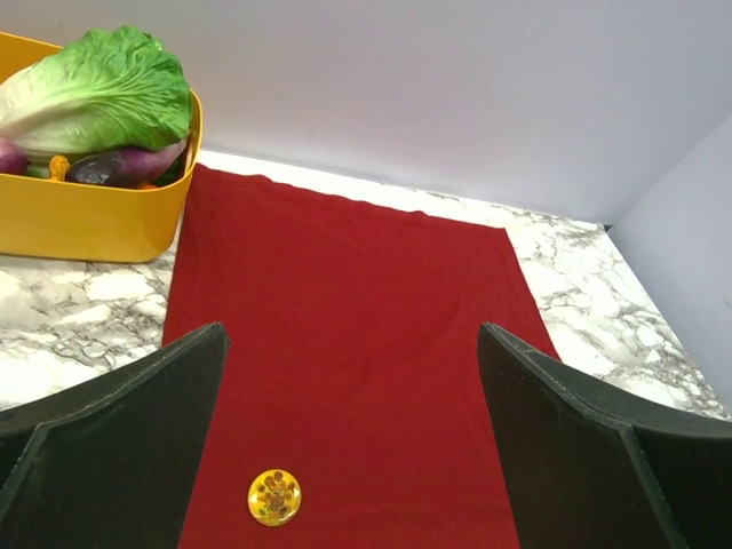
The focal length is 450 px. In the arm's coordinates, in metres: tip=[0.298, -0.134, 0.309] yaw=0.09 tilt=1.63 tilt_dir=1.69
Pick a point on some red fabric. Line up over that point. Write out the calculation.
Red fabric: at (351, 303)
Spot straight below the gripper: (229, 544)
Error right in the image ~ 0.088 m
Error up in the image ~ 0.265 m
Image right, in the arm's axes = (cos(yaw), sin(yaw)) = (cos(0.09), sin(0.09)) = (0.996, 0.090)
Image up, in the arm's axes = (-sin(yaw), cos(yaw)) = (-0.090, 0.996)
Move = error right * image right + error up * image up = 0.088 * (0.996, 0.090) + 0.265 * (-0.090, 0.996) = (0.064, 0.272) m
Goal = tip + move = (0.298, -0.134) + (0.064, 0.272) = (0.362, 0.138) m
Distance to move = sqrt(0.064**2 + 0.272**2) = 0.279 m
Already lined up (within 0.02 m)? 0.279 >= 0.02, so no
